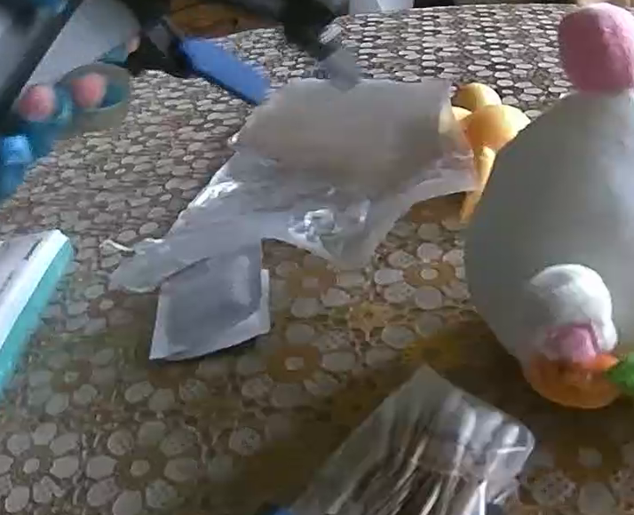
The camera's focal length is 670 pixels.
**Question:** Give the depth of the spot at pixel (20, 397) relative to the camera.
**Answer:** about 0.251 metres

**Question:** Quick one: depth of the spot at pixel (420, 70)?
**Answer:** about 0.441 metres

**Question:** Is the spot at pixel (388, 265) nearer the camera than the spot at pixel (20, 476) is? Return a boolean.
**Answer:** false

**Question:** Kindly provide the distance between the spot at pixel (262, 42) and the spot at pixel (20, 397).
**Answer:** about 0.410 metres

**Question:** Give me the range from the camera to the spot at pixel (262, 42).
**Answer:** about 0.570 metres

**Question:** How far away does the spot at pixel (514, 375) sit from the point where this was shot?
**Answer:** about 0.207 metres

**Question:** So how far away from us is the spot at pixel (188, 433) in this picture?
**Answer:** about 0.216 metres

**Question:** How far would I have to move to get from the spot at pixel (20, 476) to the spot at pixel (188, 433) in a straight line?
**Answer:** about 0.069 metres

